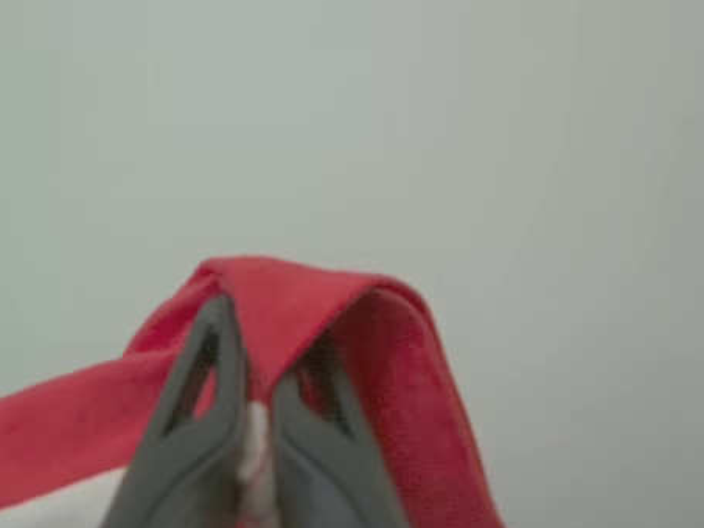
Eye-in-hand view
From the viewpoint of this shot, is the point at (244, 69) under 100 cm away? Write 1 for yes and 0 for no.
1

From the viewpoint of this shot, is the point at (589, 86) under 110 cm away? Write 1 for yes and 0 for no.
1

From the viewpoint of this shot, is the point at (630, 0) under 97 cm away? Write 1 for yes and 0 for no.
1

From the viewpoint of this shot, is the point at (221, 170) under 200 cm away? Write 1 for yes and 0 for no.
1

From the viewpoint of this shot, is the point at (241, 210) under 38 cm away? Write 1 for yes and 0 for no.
0

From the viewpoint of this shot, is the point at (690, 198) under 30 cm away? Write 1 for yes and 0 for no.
0

